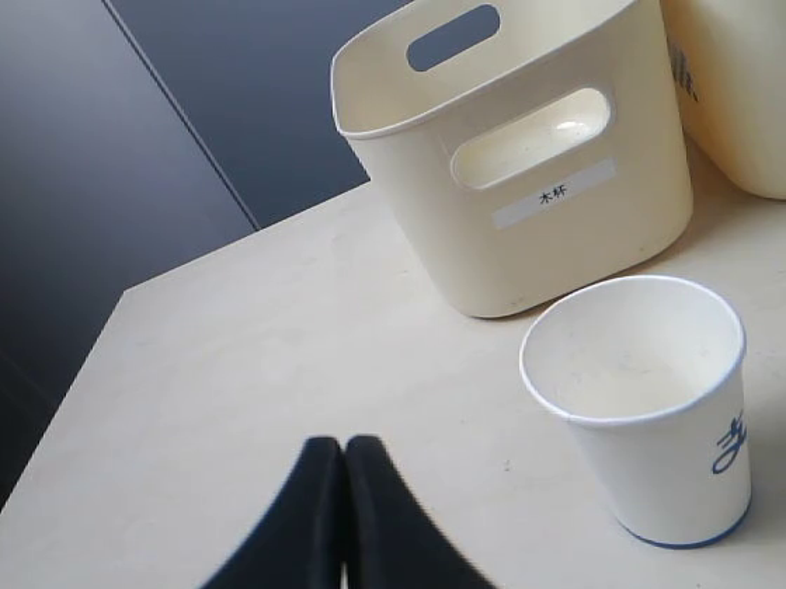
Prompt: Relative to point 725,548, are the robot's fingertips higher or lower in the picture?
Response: In the picture, the robot's fingertips appear higher than point 725,548.

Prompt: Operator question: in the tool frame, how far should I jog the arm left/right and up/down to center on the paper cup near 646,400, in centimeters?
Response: Go 13.3 centimeters right and 7.2 centimeters down.

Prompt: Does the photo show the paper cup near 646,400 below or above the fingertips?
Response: The paper cup near 646,400 appears above the fingertips in the photo.

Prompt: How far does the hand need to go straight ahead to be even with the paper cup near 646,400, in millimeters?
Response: Close to 166 millimeters.

